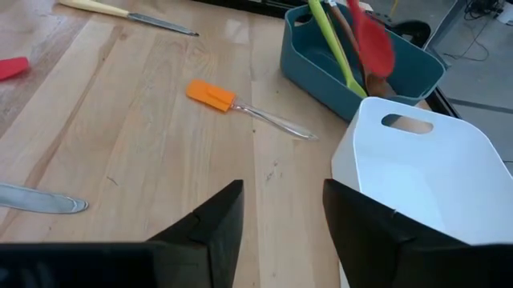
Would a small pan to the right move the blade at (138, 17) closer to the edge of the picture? yes
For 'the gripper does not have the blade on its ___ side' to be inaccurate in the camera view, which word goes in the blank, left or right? left
